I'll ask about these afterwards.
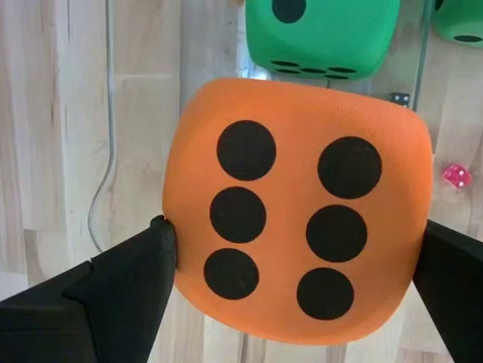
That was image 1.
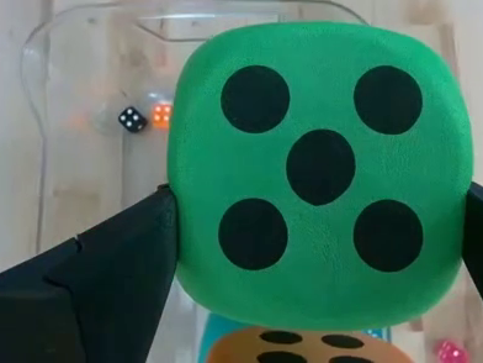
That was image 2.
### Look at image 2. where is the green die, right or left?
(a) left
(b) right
(b) right

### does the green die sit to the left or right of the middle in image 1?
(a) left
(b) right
(b) right

